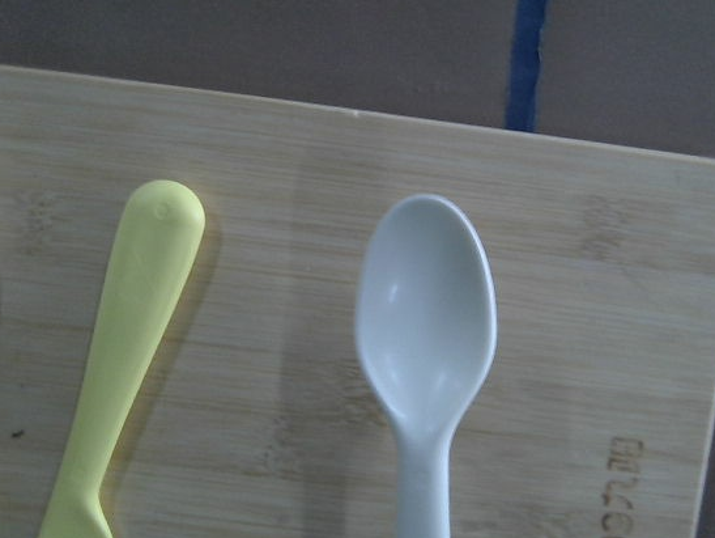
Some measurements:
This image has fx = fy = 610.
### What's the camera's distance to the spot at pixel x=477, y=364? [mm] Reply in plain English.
From the lens, the spot at pixel x=477, y=364 is about 156 millimeters away.

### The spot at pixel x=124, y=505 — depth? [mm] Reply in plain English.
From the viewpoint of this photo, the spot at pixel x=124, y=505 is 179 millimeters away.

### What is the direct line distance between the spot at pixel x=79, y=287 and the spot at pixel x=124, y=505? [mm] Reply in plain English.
The actual distance between the spot at pixel x=79, y=287 and the spot at pixel x=124, y=505 is close to 65 millimeters.

